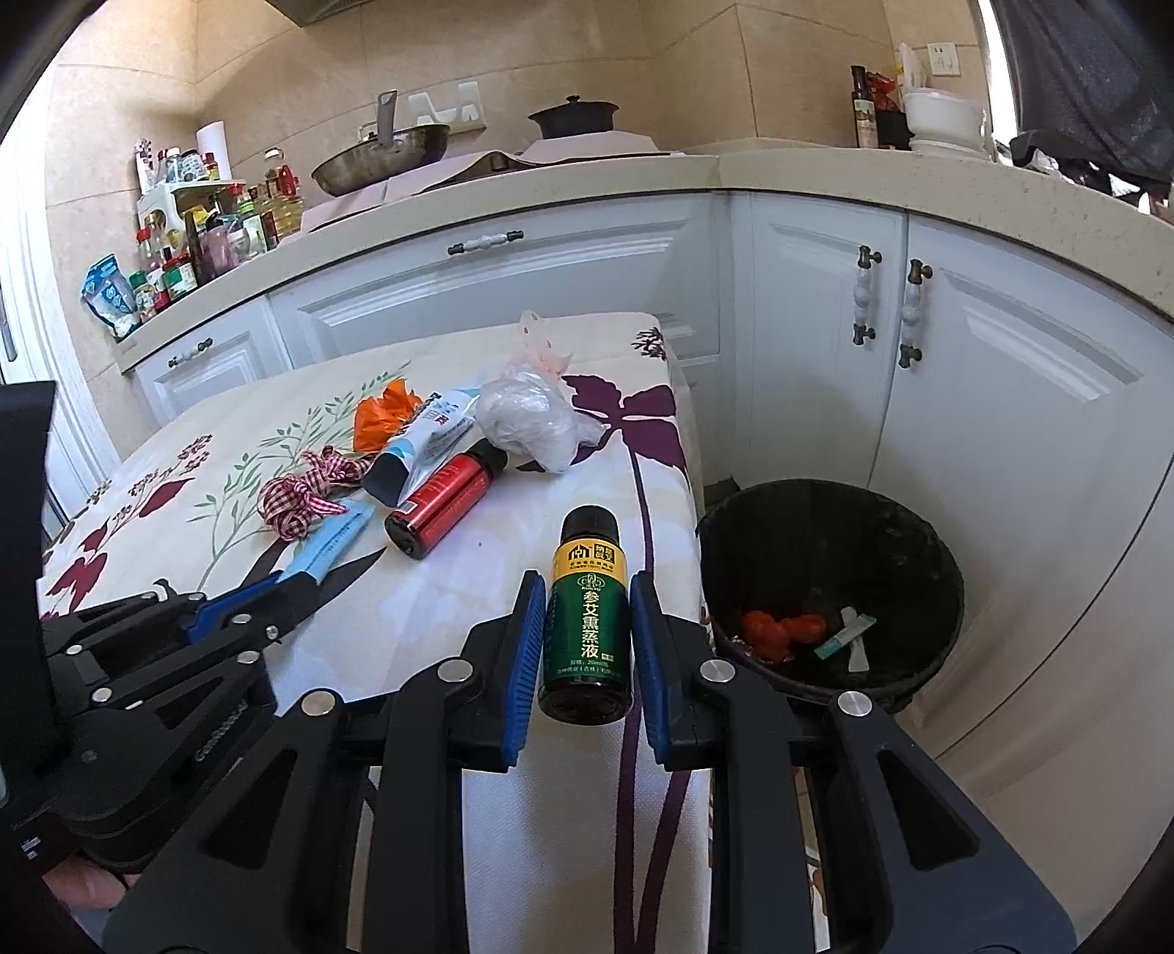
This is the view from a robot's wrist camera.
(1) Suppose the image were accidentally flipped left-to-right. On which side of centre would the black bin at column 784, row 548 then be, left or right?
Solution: left
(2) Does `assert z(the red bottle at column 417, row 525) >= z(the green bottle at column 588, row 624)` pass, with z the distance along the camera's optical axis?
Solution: yes
